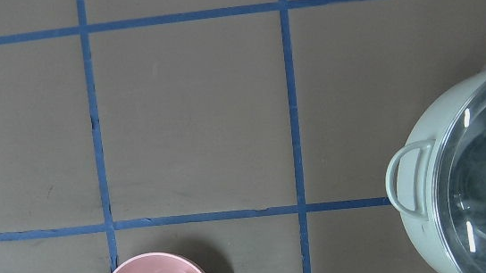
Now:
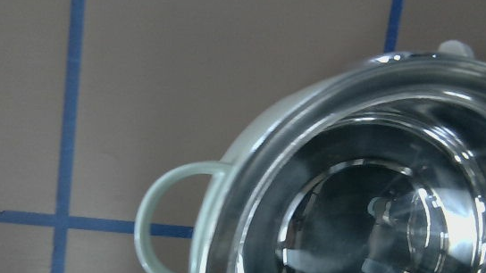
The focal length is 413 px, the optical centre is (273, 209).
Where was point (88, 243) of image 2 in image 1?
[320, 219]
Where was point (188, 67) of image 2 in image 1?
[363, 92]
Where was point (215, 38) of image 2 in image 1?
[377, 69]
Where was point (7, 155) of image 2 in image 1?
[264, 174]
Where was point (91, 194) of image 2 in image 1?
[317, 188]
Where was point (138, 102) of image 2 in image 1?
[335, 122]
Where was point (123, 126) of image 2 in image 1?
[329, 139]
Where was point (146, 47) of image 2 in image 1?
[335, 87]
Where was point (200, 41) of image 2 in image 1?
[368, 73]
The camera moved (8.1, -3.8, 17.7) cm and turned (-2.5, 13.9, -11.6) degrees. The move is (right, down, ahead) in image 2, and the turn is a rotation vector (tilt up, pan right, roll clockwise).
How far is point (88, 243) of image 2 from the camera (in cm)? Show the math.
In image 1: (320, 219)
Lens distortion: small
With the camera's turn undone = (320, 219) rotated by (2.5, -13.9, 11.6) degrees = (219, 200)
Disparity in x = 219 - 88 = 131 px
Pixels from centre = 219 - 273 = -54 px
Depth = (focal length * move right - pixels from centre * move ahead) / disparity = (413 * 8.1 - (-54) * 17.7) / 131 = (3345.3 - (-955.8)) / 131 = 4301.1 / 131 = 32.8 cm
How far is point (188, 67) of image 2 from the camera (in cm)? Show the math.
In image 1: (363, 92)
Lens distortion: small
With the camera's turn undone = (363, 92) rotated by (2.5, -13.9, 11.6) degrees = (286, 86)
Disparity in x = 286 - 188 = 98 px
Pixels from centre = 286 - 273 = 13 px
Depth = (focal length * move right - pixels from centre * move ahead) / disparity = (413 * 8.1 - 13 * 17.7) / 98 = (3345.3 - 230.1) / 98 = 3115.2 / 98 = 31.8 cm
